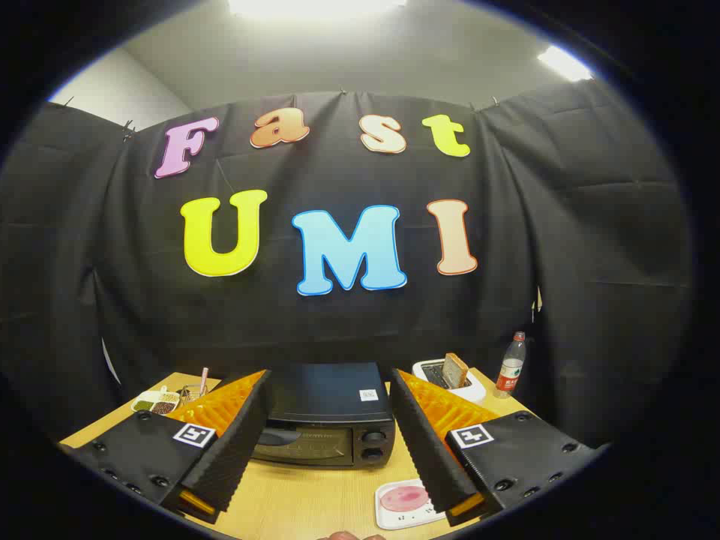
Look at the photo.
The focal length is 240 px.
Input: Can you tell me whether pixel (214, 361) or pixel (337, 382) is closer to the camera?
Output: Pixel (337, 382).
Input: Say the depth of pixel (415, 130).
Output: 83.3 centimeters.
Input: Pixel (259, 208) or pixel (383, 98): which one is nearer the camera?
Output: Pixel (259, 208).
Input: Looking at this photo, what's the depth of pixel (267, 191)?
Output: 72.2 centimeters.
Input: Calculate the distance from pixel (259, 208) to pixel (319, 318).
Output: 45.0 centimeters.
Input: Is distance camera to pixel (319, 318) smaller than 200 centimeters? Reply YES or NO.
Output: YES.
